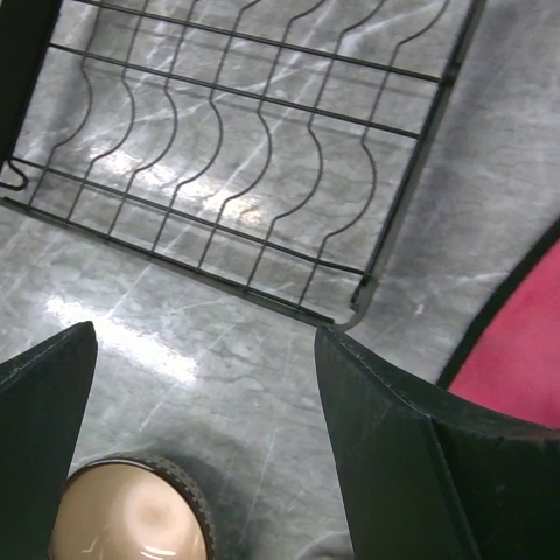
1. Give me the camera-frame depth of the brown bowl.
The depth of the brown bowl is 33.4 cm.
